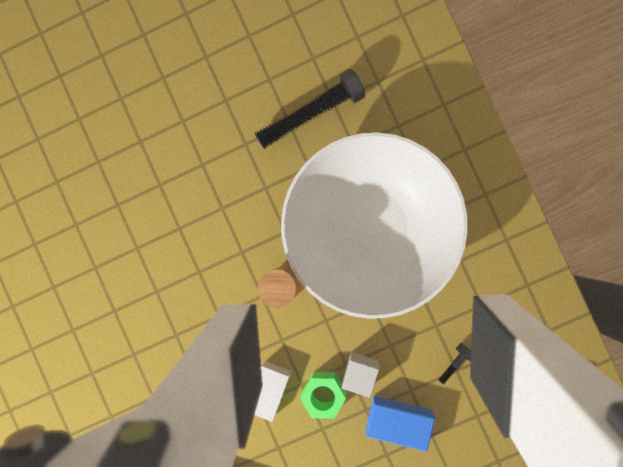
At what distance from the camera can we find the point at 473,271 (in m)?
0.414

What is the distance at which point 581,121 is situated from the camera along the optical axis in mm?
1224

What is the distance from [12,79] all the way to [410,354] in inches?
19.89

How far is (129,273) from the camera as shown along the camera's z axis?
0.459m

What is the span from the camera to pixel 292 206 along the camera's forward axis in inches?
15.47

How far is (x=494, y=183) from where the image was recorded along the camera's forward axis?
1.348 feet

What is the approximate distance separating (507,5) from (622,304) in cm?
103.8

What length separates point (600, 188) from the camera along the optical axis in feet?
3.998

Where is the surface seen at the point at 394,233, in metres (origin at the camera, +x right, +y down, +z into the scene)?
(0.084, 0.000, 0.420)

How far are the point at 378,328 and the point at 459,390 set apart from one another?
10.2cm

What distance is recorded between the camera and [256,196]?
0.441m

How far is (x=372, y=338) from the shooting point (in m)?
0.427

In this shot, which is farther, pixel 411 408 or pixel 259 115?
pixel 259 115

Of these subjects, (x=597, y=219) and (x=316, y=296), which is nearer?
(x=316, y=296)

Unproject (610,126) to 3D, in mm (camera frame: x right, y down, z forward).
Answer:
(901, -320, 1213)

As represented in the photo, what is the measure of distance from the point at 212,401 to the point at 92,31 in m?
0.500
